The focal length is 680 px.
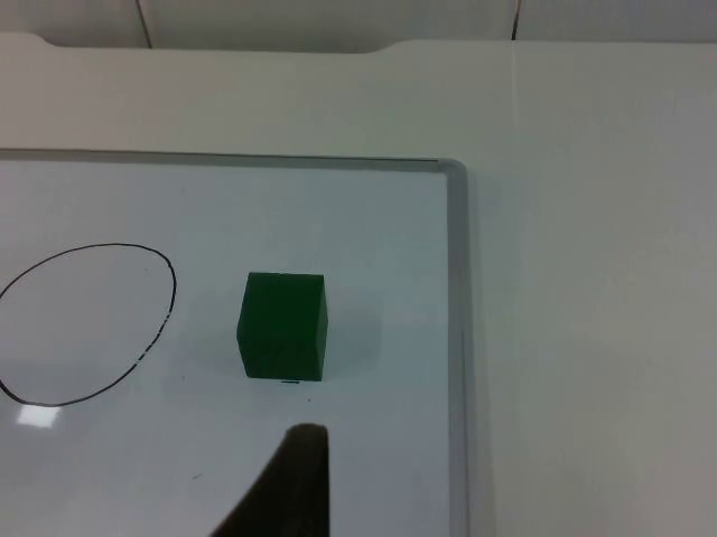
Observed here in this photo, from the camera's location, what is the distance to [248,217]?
1.754 ft

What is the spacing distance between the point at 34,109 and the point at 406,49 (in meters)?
0.362

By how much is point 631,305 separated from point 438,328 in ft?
0.436

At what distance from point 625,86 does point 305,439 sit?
0.626 meters

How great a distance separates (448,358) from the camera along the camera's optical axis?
441 mm

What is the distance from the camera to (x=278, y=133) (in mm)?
608

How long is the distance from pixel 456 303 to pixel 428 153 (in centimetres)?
16.9

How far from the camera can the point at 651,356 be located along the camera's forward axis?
17.35 inches

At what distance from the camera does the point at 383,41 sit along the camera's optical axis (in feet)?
2.405

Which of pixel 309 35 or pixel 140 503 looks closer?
pixel 140 503

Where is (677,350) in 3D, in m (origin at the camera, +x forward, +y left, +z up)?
(0.443, -0.205, -0.040)

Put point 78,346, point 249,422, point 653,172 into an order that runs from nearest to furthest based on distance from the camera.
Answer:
point 249,422
point 78,346
point 653,172

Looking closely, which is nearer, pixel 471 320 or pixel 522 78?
pixel 471 320

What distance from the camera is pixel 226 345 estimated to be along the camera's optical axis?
1.489 feet

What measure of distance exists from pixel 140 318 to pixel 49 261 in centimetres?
9.6

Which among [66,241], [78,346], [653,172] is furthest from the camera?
[653,172]

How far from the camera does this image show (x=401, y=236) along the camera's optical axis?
51.6 centimetres

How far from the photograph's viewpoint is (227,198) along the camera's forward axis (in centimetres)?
55.0

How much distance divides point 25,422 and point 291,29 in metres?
0.493

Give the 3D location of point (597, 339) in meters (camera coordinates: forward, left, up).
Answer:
(0.450, -0.158, -0.034)

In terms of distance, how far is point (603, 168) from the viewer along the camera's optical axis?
56.4 cm

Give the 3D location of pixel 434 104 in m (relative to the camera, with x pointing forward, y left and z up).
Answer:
(0.631, -0.071, 0.170)
